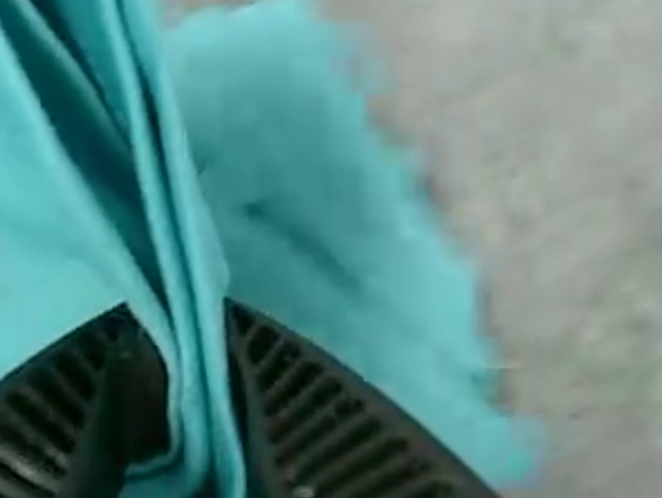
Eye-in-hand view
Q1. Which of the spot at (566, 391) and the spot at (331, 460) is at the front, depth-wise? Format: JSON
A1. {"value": "spot at (331, 460)"}

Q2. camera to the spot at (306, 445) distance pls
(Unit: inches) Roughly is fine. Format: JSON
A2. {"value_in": 4}

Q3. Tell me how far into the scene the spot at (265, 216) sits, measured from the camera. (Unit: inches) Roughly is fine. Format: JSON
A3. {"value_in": 8}

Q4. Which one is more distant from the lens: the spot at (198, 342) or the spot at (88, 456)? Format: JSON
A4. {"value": "spot at (198, 342)"}

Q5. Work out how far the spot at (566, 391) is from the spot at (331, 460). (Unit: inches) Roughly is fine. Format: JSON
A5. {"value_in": 5}

